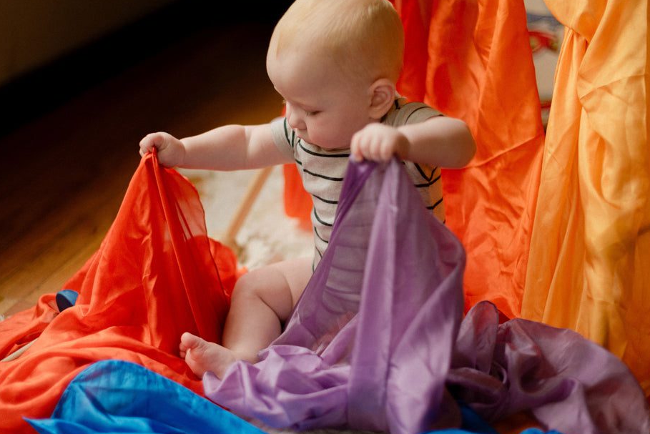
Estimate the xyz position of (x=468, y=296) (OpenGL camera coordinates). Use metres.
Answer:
(0.18, -0.10, -1.03)

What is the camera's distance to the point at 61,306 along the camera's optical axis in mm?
998

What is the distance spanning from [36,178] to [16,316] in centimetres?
56

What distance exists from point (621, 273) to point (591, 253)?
0.03 metres

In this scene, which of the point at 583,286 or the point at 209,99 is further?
the point at 209,99

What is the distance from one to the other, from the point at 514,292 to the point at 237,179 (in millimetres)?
619

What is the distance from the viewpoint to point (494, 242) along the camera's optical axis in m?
1.03

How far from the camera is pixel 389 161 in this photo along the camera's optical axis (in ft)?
2.31

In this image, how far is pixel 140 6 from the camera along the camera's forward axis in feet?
7.41

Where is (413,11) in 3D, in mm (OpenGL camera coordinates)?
(115, 265, -1039)

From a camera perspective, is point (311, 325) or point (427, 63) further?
point (427, 63)

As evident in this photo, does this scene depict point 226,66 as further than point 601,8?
Yes

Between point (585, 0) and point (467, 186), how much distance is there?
310 mm

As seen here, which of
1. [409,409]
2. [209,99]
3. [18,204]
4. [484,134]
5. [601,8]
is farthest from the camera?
[209,99]

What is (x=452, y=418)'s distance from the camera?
0.73 m

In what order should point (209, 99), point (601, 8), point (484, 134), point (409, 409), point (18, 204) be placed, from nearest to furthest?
point (409, 409)
point (601, 8)
point (484, 134)
point (18, 204)
point (209, 99)

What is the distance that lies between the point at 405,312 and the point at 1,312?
646 millimetres

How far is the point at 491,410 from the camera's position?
0.77 metres

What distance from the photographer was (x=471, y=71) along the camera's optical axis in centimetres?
104

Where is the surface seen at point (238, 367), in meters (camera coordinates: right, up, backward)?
(-0.09, -0.15, -0.81)

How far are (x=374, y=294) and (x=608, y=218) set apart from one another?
26cm

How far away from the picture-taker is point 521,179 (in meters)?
1.01

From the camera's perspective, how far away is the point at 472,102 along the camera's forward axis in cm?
104
